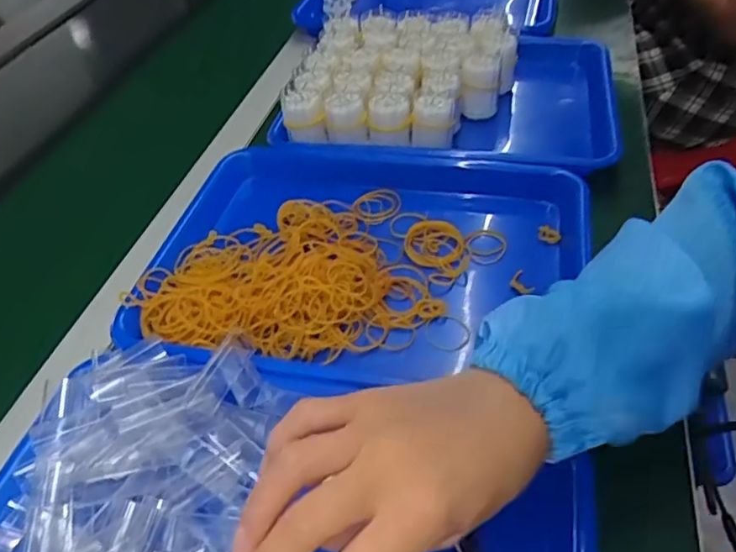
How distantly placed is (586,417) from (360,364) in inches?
6.76

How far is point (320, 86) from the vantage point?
56.6cm

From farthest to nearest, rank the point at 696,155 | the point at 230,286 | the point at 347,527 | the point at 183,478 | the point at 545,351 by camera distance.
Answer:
1. the point at 696,155
2. the point at 230,286
3. the point at 183,478
4. the point at 545,351
5. the point at 347,527

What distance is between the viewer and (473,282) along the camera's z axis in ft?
1.492

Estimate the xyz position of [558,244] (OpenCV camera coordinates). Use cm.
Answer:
(15.3, -2.5, 48.3)

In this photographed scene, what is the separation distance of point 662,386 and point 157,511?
26.6 centimetres

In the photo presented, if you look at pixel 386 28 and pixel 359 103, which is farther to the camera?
pixel 386 28

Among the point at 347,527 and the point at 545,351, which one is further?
the point at 545,351

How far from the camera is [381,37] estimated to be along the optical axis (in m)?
0.631

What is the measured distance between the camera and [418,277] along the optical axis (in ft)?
1.522

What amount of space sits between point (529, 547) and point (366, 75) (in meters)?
0.437

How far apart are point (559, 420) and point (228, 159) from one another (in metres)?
0.394

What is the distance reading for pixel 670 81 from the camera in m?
0.934

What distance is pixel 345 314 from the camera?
42.9cm

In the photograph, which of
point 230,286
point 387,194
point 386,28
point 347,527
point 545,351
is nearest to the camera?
point 347,527

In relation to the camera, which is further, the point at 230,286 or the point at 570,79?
the point at 570,79

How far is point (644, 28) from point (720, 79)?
0.578ft

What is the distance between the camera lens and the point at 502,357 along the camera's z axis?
0.297 metres

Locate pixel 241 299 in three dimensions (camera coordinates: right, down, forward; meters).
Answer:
(-0.092, 0.017, 0.435)

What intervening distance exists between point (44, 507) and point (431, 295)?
28.0 cm

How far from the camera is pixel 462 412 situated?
27.5 cm

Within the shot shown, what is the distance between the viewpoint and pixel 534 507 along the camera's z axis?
31.7cm

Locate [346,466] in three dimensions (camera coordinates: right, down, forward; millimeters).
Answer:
(-9, 81, 254)
